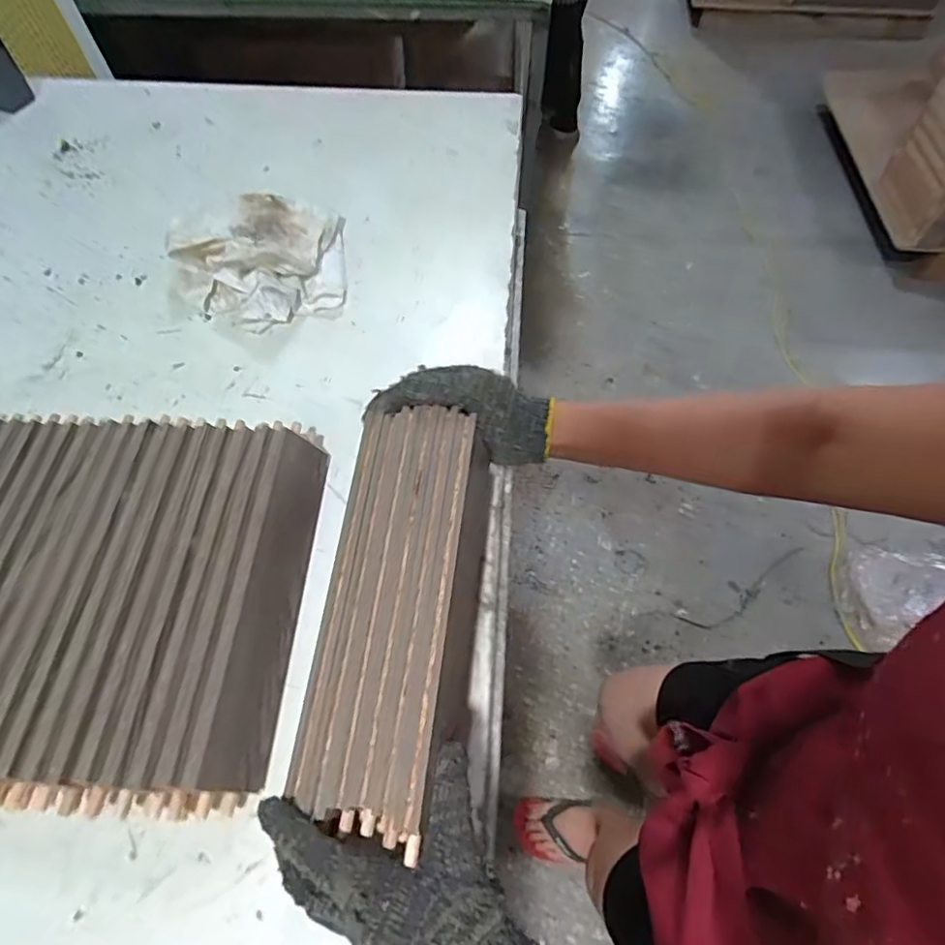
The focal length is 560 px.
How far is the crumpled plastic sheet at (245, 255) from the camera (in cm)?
65.6
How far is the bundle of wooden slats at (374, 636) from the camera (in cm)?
40.2
